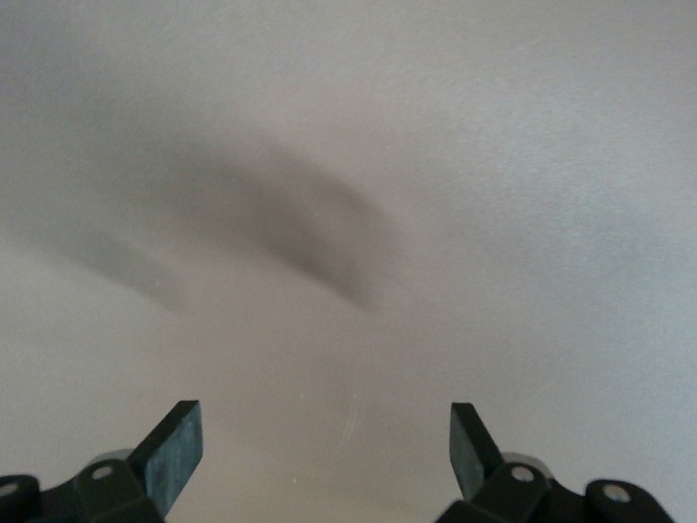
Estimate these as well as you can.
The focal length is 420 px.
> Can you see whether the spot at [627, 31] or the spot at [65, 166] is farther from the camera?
spot at [65, 166]
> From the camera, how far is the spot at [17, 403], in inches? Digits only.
9.3
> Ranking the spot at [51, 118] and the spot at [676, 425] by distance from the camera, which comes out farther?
spot at [676, 425]
